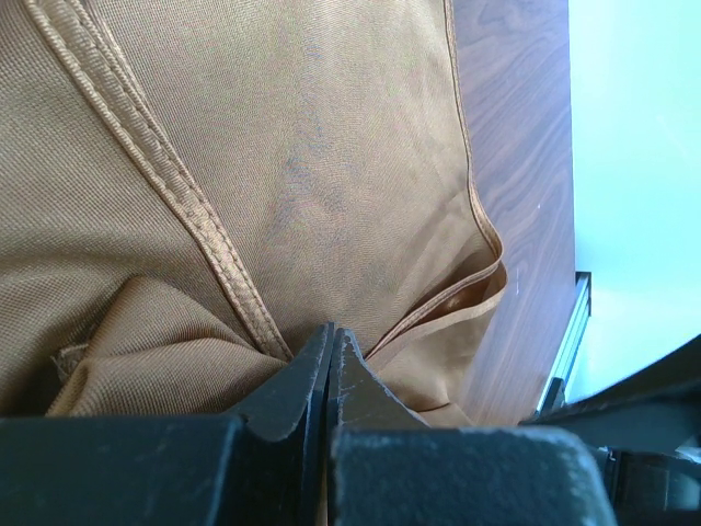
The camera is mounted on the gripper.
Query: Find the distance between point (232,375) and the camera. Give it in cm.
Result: 11.2cm
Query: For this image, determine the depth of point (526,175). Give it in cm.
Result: 35.3cm
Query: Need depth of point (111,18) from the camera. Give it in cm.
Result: 9.2cm
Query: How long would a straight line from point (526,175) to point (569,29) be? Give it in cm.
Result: 19.6cm
